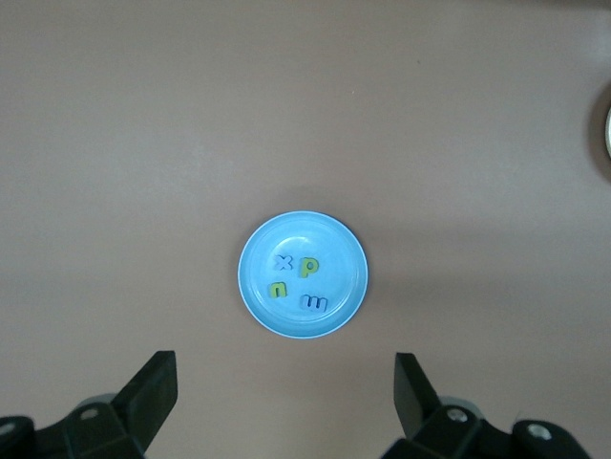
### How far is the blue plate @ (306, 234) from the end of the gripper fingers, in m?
0.426

